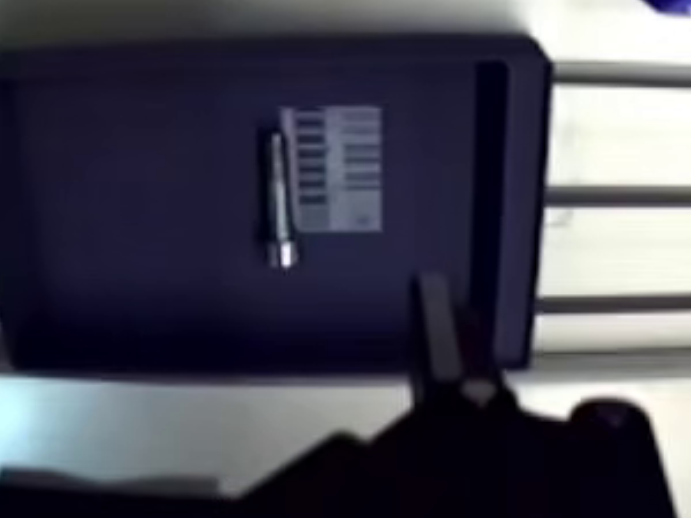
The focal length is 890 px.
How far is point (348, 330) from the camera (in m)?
0.355
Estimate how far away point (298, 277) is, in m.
0.346
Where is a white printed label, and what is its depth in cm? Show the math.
Location: (330, 132)
Opposite edges: (291, 169), (381, 169)
Apparent size = 381 - 291 = 90 px
Actual size ~ 3.3 cm
Distance = focal length * actual size / apparent size = 890 * 3.3 / 90 = 32.6 cm
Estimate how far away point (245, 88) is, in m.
0.314
